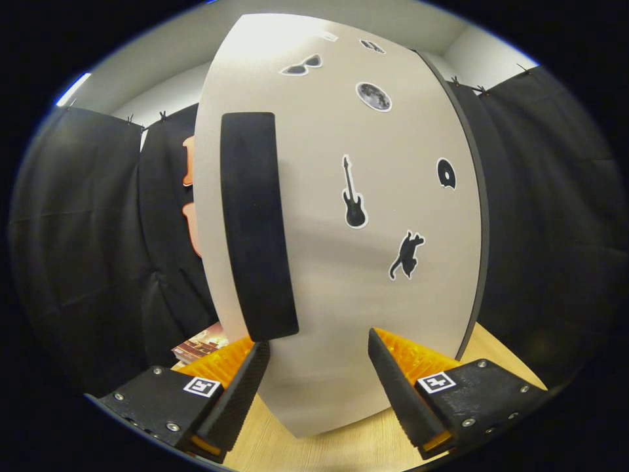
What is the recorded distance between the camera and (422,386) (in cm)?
6.0

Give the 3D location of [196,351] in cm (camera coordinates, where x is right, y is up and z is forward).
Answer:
(-33.7, -37.0, 45.6)

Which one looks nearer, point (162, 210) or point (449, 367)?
point (449, 367)

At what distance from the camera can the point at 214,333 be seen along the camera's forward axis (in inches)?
22.43

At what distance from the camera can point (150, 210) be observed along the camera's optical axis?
0.81 m

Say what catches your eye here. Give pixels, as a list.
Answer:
- closed shoe cabinet door [353, 261]

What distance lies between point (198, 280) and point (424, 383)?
3.083 ft

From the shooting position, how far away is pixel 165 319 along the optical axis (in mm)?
769

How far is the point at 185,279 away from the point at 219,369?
945mm

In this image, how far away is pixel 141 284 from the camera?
2.443 ft

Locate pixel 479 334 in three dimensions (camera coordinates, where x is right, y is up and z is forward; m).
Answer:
(0.585, -0.393, 0.511)

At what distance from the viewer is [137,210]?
2.598 ft

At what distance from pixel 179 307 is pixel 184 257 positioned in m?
0.29

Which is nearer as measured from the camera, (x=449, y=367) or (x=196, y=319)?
(x=449, y=367)

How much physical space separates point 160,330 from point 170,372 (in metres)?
1.04

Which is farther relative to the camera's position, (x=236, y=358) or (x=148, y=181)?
(x=148, y=181)

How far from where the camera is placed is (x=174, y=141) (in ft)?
2.65

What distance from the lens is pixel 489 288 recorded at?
0.71 metres
